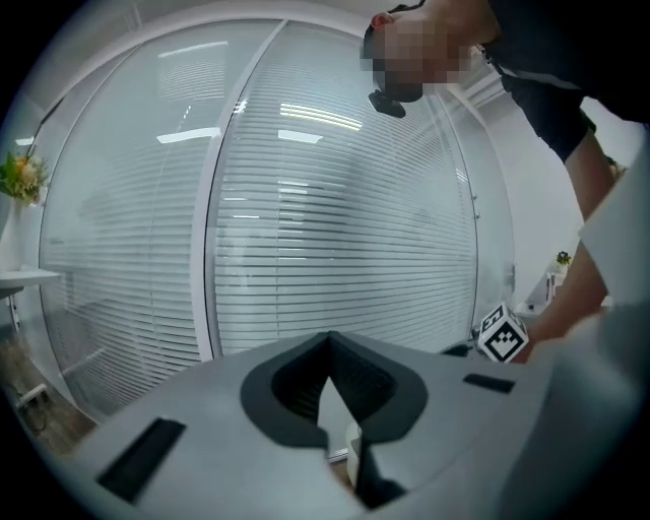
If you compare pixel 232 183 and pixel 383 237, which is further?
pixel 383 237

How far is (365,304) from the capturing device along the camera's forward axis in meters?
0.389

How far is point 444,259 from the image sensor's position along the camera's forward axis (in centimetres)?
46.8

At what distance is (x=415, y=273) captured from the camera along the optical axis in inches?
16.98

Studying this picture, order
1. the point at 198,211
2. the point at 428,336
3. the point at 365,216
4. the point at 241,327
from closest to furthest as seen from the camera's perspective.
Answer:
the point at 198,211
the point at 241,327
the point at 365,216
the point at 428,336

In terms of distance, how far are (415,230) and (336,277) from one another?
0.945 ft

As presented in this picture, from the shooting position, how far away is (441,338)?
0.490m

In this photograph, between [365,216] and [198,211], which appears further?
[365,216]

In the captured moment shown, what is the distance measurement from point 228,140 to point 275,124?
4.84 inches

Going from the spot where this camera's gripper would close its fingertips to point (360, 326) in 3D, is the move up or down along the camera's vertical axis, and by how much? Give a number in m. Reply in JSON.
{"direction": "down", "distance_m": 0.126}

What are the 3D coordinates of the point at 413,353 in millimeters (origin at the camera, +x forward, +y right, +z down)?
(66, 46, 50)

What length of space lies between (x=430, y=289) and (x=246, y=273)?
54.8 cm

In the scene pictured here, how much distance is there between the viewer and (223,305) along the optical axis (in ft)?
0.968

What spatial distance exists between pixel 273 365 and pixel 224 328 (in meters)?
0.330

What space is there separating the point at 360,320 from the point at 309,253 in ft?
0.725

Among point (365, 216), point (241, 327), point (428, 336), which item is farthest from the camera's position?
point (428, 336)

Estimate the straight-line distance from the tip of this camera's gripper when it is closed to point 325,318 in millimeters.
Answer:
268

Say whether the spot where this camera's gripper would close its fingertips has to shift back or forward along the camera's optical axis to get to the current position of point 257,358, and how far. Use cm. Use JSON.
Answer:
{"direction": "back", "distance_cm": 4.4}

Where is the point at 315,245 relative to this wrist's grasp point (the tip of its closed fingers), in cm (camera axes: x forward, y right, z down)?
(23.5, -3.1, -8.6)

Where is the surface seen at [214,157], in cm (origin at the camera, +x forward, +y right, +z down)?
(26.1, -24.7, -22.7)

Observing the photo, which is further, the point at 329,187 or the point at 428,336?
the point at 428,336

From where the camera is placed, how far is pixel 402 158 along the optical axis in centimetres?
40.7

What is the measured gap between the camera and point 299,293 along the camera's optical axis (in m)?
0.344

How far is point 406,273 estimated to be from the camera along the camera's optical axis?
1.382 ft

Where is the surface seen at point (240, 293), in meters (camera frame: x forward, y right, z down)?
(0.304, -0.185, 0.073)

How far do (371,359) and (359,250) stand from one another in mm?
323

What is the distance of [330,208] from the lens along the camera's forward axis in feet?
1.137
